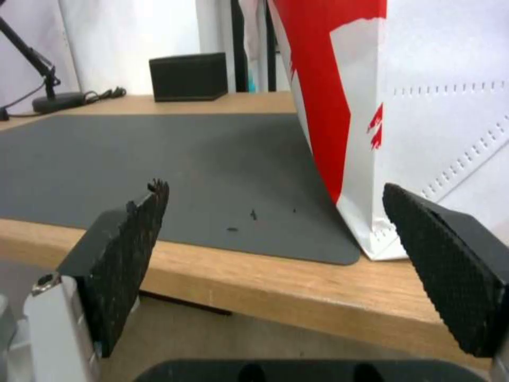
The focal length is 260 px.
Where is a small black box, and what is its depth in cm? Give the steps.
Location: (195, 77)
Endpoints: (152, 81), (226, 75)
Apparent span = √((226 - 152)² + (81 - 75)²) = 74 px
Physical span ≈ 22.8 cm
Depth = focal length · physical span / apparent span = 260 · 22.8 / 74 = 80.1 cm
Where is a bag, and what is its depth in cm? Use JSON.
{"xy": [400, 81], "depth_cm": 20.1}
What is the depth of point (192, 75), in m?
0.75
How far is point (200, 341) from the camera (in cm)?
119.3
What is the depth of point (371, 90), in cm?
19.5
